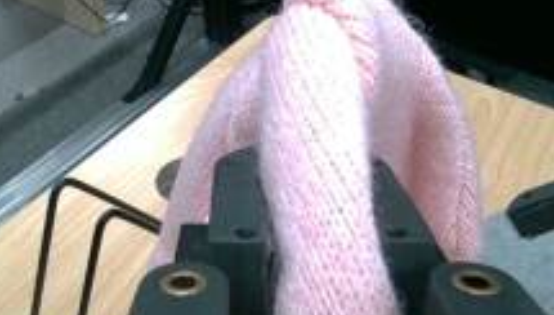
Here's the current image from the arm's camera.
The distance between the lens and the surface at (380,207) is nine centimetres.
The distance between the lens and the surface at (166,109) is fifty centimetres.
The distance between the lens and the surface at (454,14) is one hundred thirty-three centimetres.
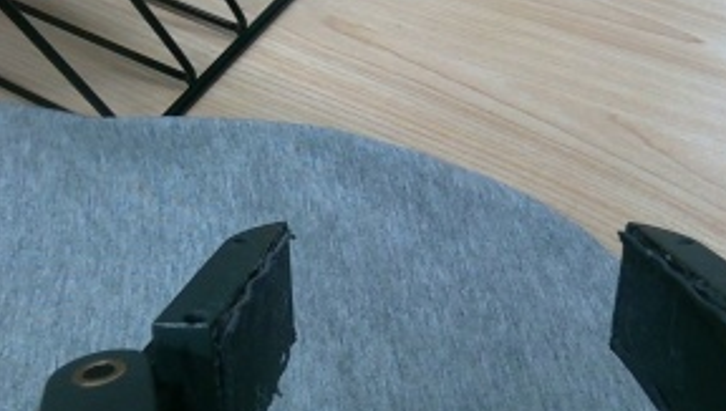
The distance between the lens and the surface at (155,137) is eighteen centimetres.
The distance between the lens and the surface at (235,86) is twenty-one centimetres.
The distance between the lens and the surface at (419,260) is sixteen centimetres.
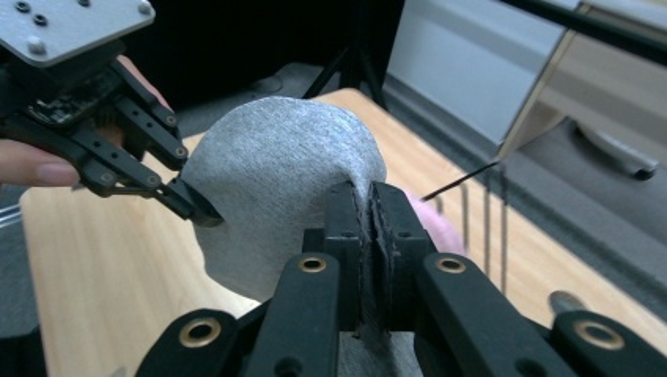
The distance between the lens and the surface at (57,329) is thirty-six centimetres.
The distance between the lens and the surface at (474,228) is fifty centimetres.
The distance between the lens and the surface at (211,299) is thirty-nine centimetres.
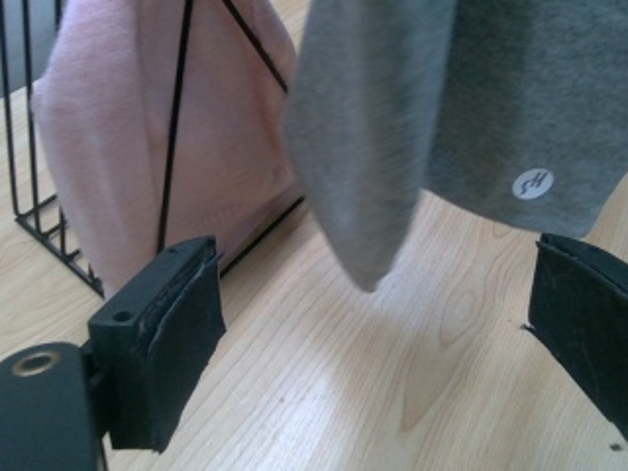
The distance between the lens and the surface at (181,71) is nineteen centimetres.
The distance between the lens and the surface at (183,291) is eight centimetres.
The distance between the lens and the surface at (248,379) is twenty-four centimetres.
